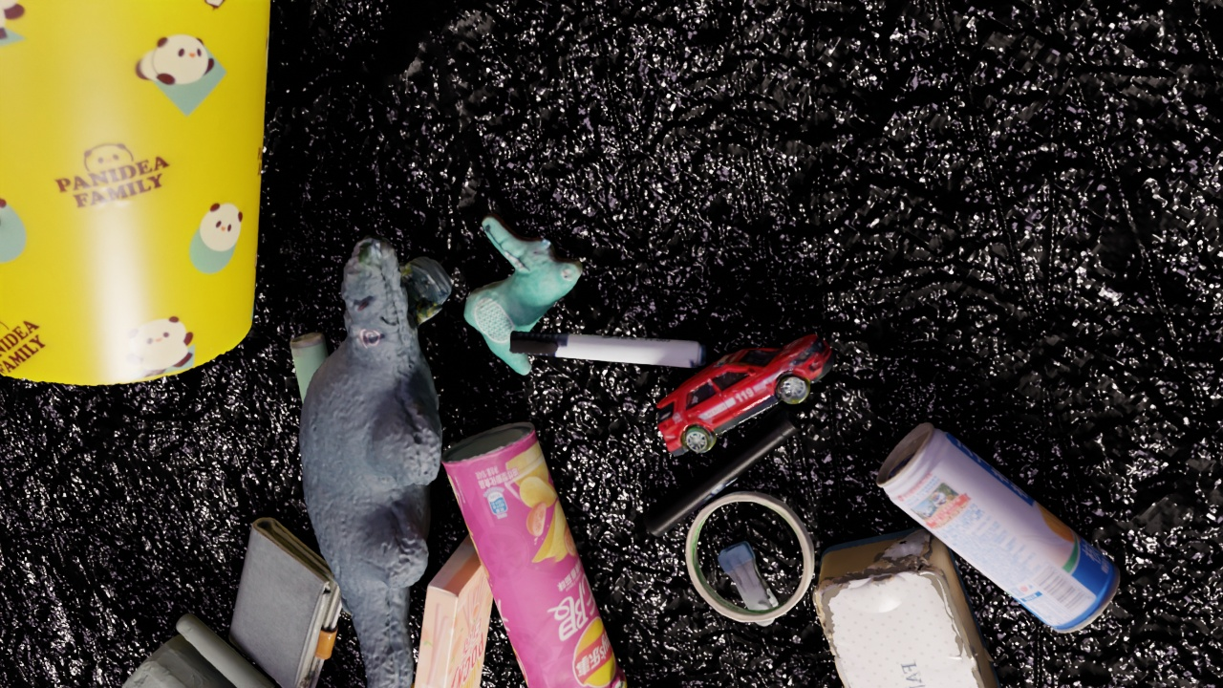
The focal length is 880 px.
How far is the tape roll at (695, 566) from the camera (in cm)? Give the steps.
Edge pixels: (749, 491), (749, 623)
Real size ≈ 8.8 cm
Size in the image = 623 − 491 = 132 px
Distance = focal length × real size ÷ size in the image = 880 × 8.8 ÷ 132 = 58.7 cm
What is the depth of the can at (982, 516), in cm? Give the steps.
Edge pixels: (894, 446), (1102, 611)
Real size ≈ 15.7 cm
Size in the image = √((1102 − 894)² + (611 − 446)²) = 265 px
Distance = focal length × real size ÷ size in the image = 880 × 15.7 ÷ 265 = 52.1 cm
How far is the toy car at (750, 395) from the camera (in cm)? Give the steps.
Edge pixels: (659, 432), (828, 344)
Real size ≈ 11.9 cm
Size in the image = √((828 − 659)² + (432 − 344)²) = 191 px
Distance = focal length × real size ÷ size in the image = 880 × 11.9 ÷ 191 = 54.8 cm
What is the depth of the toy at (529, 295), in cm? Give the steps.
Edge pixels: (548, 240), (490, 350)
Real size ≈ 8.4 cm
Size in the image = √((548 − 490)² + (350 − 240)²) = 124 px
Distance = focal length × real size ÷ size in the image = 880 × 8.4 ÷ 124 = 59.6 cm
